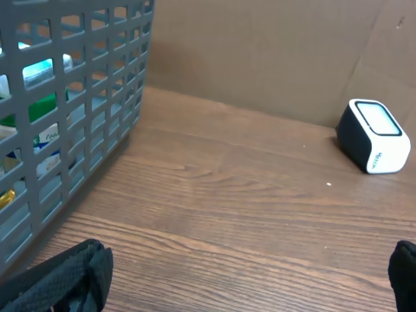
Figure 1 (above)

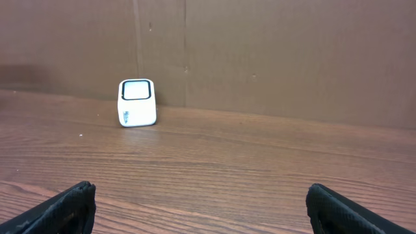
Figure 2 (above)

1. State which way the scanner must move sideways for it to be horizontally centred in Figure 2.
right
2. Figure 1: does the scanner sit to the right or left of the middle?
right
